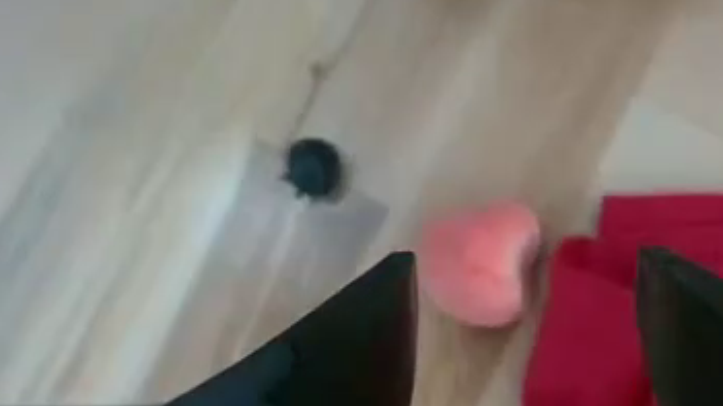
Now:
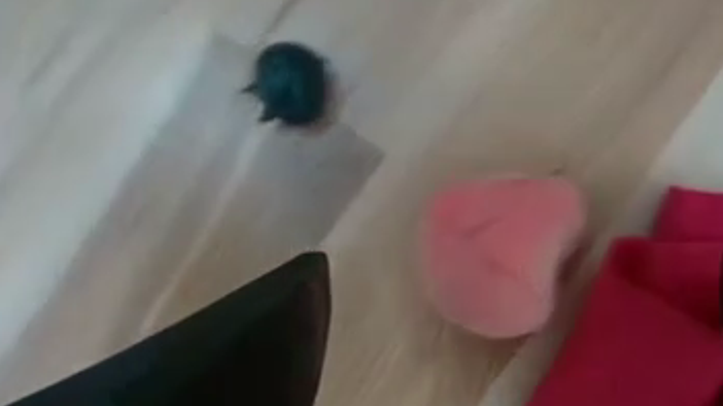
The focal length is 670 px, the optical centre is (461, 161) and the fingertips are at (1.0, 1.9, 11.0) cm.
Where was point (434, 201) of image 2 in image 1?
[428, 235]
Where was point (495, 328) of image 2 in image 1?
[489, 319]
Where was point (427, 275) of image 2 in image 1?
[433, 289]
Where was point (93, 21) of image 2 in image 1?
[167, 148]
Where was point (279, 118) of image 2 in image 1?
[308, 194]
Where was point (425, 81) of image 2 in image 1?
[411, 149]
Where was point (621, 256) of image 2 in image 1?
[570, 254]
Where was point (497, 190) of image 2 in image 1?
[470, 217]
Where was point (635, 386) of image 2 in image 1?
[594, 342]
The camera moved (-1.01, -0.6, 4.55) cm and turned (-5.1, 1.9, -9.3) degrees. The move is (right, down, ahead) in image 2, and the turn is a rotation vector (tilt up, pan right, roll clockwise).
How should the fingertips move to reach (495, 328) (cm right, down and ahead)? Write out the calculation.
Match in image 1: (489, 319)
Lens distortion: small
Without the rotation = (489, 319) rotated by (5.1, -1.9, 9.3) degrees = (446, 258)
Disparity in y = 258 - 328 = -70 px
Pixels from centre = 258 - 161 = 97 px
Depth = (focal length × move down - pixels from centre × move ahead) / disparity = (670 × (-0.6) - 97 × 4.55) / (-70) = (-402 - 441.35) / (-70) = -843.35 / (-70) = 12.0 cm
Right of the camera = (x - centre x) × depth / focal length = (495 - 461) × 12.0 / 670 = 0.6 cm
Down from the camera = (y - centre y) × depth / focal length = (328 - 161) × 12.0 / 670 = 3.0 cm
From the fingertips = (right, down, depth) - fingertips = (0.6, 3.0, 12.0) - (1.0, 1.9, 11.0) = (-0.4, 1.1, 1.0) cm
Between the fingers? maybe
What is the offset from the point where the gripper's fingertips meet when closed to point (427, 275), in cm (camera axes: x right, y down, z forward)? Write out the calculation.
Match in image 1: (433, 289)
Lens distortion: small
Without the rotation = (433, 289) rotated by (5.1, -1.9, 9.3) degrees = (396, 221)
Disparity in y = 221 - 275 = -54 px
Pixels from centre = 221 - 161 = 60 px
Depth = (focal length × move down - pixels from centre × move ahead) / disparity = (670 × (-0.6) - 60 × 4.55) / (-54) = (-402 - 273) / (-54) = -675 / (-54) = 12.5 cm
Right of the camera = (x - centre x) × depth / focal length = (427 - 461) × 12.5 / 670 = -0.6 cm
Down from the camera = (y - centre y) × depth / focal length = (275 - 161) × 12.5 / 670 = 2.1 cm
From the fingertips = (right, down, depth) - fingertips = (-0.6, 2.1, 12.5) - (1.0, 1.9, 11.0) = (-1.6, 0.2, 1.5) cm
Between the fingers? maybe
